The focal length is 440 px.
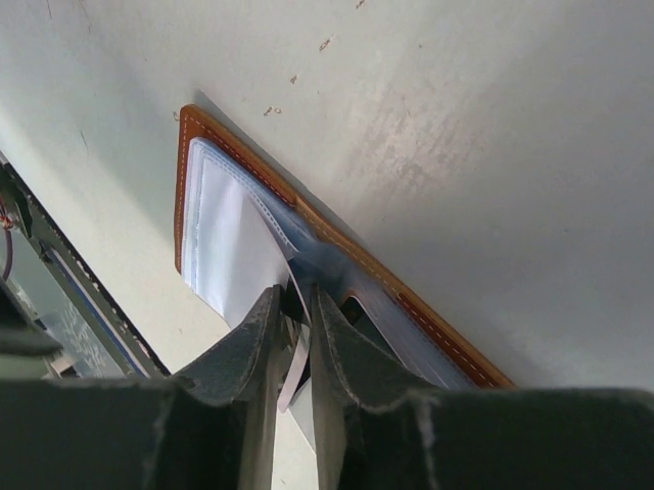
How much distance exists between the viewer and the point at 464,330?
0.12 m

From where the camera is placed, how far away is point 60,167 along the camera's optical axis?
0.31 meters

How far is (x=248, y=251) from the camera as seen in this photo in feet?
0.54

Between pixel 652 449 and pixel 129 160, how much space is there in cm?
23.4

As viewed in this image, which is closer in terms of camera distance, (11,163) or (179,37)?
(179,37)

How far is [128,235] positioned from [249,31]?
0.620 ft

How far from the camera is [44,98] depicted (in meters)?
0.27

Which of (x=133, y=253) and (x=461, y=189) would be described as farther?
(x=133, y=253)

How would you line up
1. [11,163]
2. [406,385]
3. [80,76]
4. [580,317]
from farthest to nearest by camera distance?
[11,163] > [80,76] > [580,317] > [406,385]

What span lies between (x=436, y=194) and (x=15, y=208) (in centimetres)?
49.5

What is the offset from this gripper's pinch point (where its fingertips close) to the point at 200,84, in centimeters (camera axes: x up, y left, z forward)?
(7.3, 3.4, 0.3)

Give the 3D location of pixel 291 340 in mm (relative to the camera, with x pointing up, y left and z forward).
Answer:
(-35, 13, 160)

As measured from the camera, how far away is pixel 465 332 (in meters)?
0.12

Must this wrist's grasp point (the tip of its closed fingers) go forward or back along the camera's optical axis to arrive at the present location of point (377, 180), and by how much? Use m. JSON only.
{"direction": "back", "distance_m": 0.030}

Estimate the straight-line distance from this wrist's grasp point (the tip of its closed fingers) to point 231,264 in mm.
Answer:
43

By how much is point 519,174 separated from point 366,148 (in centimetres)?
3.9

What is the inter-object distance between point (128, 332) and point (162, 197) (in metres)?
0.22

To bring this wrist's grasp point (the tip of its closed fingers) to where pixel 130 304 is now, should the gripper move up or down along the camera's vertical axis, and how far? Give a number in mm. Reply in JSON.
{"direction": "down", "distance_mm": 31}

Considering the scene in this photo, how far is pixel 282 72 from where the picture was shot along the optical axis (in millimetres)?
124

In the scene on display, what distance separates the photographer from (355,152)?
0.12 meters

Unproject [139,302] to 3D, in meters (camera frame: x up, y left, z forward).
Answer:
(-0.044, 0.142, 0.324)

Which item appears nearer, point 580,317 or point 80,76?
point 580,317

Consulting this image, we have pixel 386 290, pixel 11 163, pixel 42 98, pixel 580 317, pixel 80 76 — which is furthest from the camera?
pixel 11 163

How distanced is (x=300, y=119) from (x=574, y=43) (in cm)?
7.1

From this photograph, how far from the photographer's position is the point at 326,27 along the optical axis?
10.8 cm

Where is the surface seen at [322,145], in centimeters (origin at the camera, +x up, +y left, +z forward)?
(2.9, 0.2, 12.6)

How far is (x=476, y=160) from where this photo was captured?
0.10m
